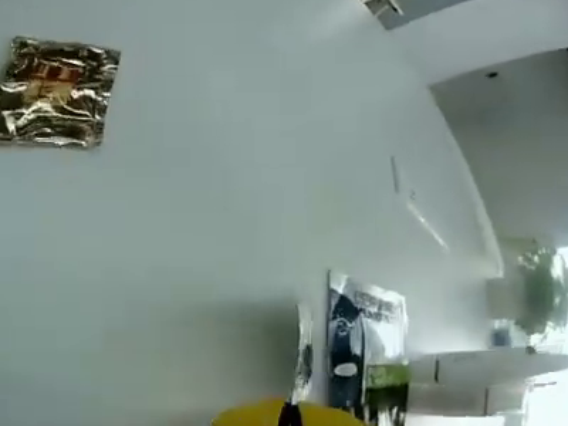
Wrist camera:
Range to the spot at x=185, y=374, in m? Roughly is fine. 0.11 meters
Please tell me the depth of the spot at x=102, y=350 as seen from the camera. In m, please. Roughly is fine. 0.09 meters
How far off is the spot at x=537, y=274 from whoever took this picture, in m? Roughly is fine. 0.74 meters
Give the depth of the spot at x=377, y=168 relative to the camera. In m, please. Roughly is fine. 0.31 meters
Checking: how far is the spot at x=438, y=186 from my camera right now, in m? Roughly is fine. 0.50 meters
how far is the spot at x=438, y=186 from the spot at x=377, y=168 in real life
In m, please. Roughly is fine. 0.26 meters
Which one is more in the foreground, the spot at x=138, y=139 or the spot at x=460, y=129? the spot at x=138, y=139
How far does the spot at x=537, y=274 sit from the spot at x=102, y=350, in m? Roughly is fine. 1.15 meters
